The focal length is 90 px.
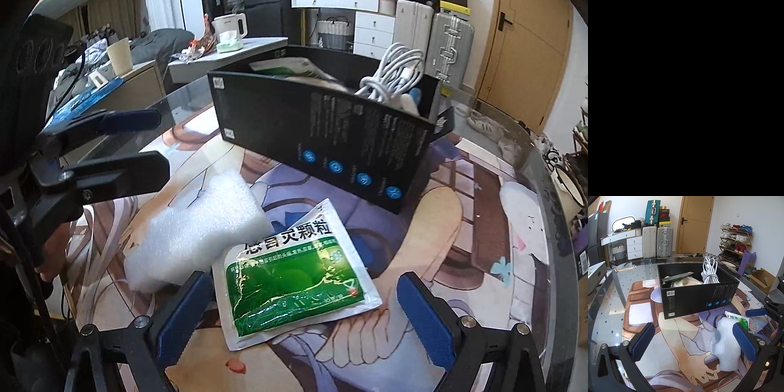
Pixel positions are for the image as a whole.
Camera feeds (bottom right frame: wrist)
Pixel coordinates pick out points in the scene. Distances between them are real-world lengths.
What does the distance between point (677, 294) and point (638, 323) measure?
0.10 m

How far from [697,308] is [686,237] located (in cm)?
256.9

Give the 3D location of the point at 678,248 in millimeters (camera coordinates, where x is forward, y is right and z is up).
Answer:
(2384, -225, 1266)

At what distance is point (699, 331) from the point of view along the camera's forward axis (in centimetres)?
16.9

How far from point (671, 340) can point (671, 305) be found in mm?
65

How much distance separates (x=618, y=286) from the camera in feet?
0.90

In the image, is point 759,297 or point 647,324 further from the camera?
point 759,297

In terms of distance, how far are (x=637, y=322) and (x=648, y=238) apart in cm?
194.3

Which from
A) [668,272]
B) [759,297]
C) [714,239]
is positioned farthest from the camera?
[714,239]

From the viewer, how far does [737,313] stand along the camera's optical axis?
0.21 metres

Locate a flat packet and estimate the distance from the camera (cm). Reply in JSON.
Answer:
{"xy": [677, 276], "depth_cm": 19.7}

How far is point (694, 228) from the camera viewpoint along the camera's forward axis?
2099 mm

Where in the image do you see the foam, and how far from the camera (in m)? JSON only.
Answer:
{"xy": [726, 343], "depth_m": 0.119}

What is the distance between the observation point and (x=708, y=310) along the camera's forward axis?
215 mm

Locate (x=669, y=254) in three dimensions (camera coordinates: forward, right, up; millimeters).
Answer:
(1930, -385, 875)

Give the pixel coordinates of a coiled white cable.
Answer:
[710, 271]

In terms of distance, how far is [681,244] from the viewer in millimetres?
2319

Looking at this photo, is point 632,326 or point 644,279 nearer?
point 632,326

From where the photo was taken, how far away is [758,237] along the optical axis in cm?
101.1

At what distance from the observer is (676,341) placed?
0.486 feet
